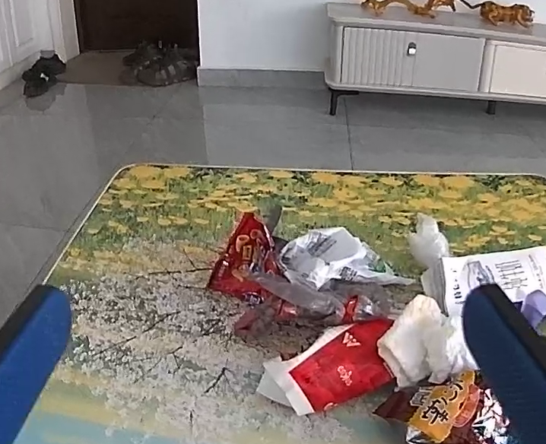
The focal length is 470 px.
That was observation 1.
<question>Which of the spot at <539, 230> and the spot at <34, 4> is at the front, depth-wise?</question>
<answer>the spot at <539, 230></answer>
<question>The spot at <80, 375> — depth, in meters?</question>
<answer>0.34 meters</answer>
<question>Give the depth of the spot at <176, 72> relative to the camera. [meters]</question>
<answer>2.15 meters</answer>
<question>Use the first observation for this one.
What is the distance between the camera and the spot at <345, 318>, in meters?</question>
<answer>0.35 meters</answer>
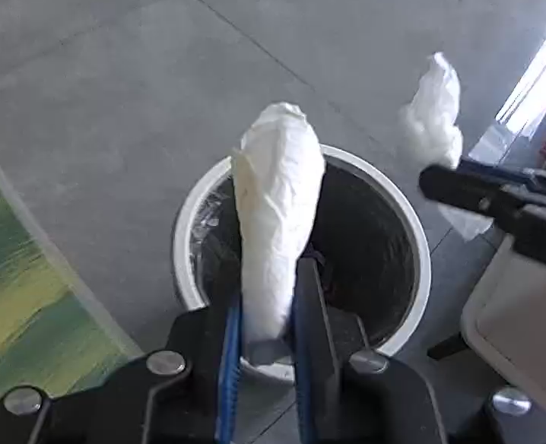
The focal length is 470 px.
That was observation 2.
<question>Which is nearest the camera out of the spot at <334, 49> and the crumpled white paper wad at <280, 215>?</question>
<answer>the crumpled white paper wad at <280, 215></answer>
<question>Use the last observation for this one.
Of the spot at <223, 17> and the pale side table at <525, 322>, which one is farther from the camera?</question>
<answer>the spot at <223, 17></answer>
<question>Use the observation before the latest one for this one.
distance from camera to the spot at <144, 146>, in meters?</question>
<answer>1.67 meters</answer>
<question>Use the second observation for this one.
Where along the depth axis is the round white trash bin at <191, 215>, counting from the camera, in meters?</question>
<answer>0.44 meters</answer>
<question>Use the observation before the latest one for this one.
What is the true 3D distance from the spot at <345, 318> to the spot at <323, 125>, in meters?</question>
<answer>1.53 meters</answer>
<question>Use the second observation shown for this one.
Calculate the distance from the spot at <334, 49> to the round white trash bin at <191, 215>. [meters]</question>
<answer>0.69 meters</answer>
